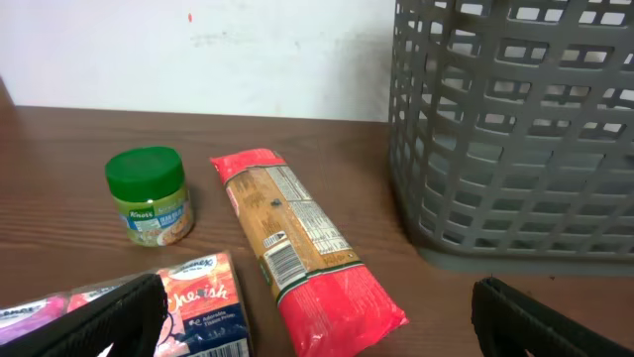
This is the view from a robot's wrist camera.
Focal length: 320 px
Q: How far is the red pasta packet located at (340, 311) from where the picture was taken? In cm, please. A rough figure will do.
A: 24
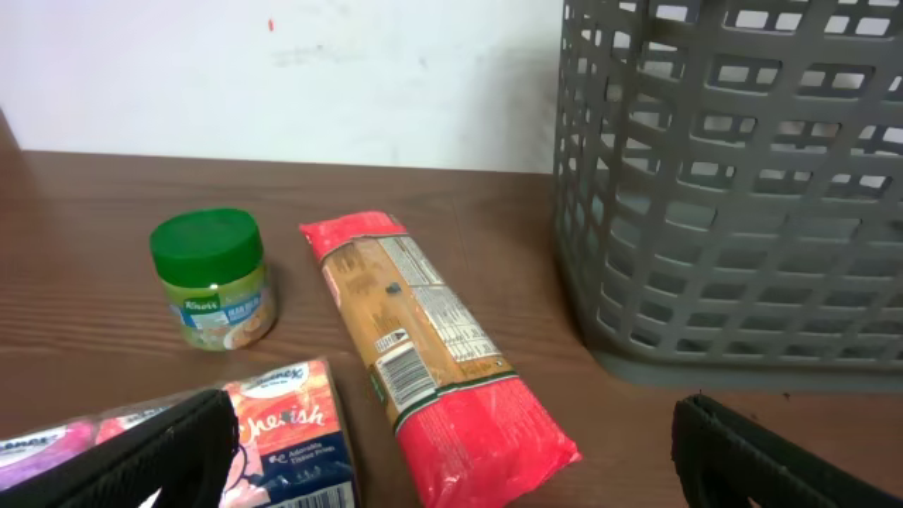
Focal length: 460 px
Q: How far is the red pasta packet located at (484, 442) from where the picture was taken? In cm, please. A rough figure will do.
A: 24
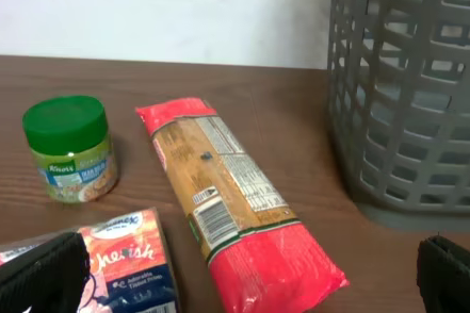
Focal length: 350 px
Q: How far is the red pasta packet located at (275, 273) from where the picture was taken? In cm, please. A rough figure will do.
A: 24
